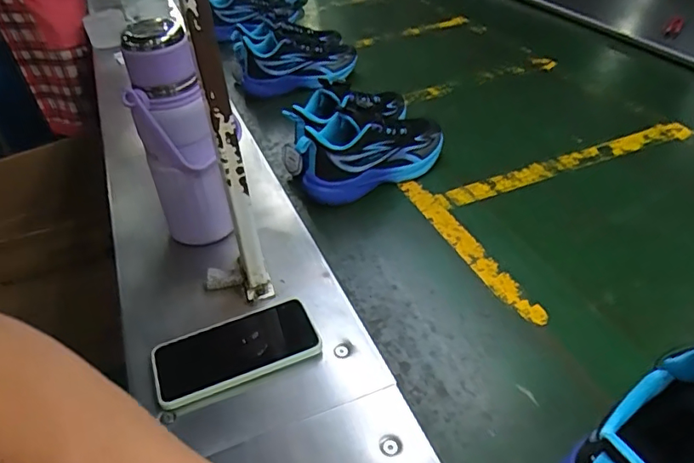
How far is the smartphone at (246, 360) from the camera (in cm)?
54.0
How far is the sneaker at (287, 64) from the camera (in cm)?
104.8
